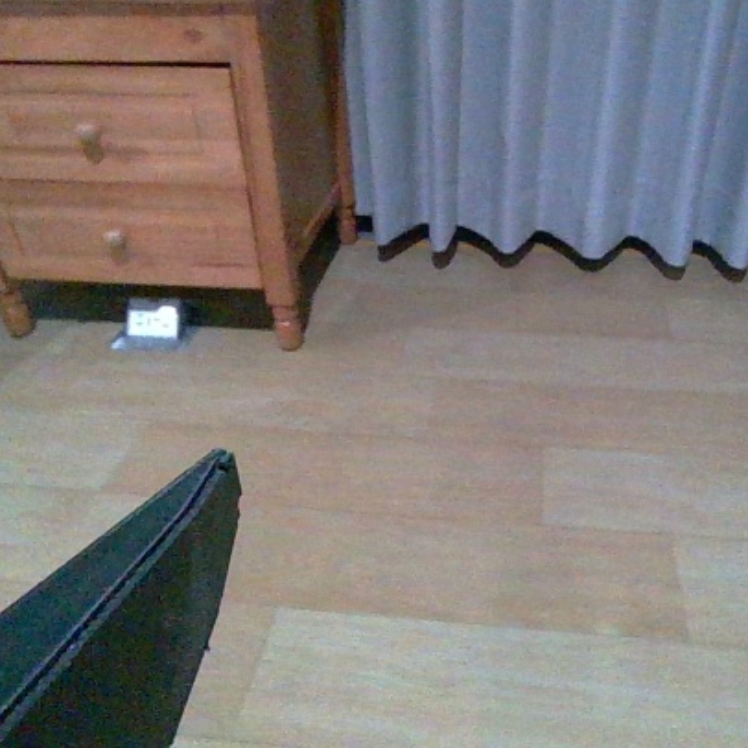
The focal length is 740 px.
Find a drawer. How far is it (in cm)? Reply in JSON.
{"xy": [80, 122], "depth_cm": 86.1}
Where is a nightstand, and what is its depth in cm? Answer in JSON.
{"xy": [137, 122], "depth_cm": 85.6}
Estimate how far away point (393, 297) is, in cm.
122.4
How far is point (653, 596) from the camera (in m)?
0.726
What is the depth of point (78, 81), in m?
0.839
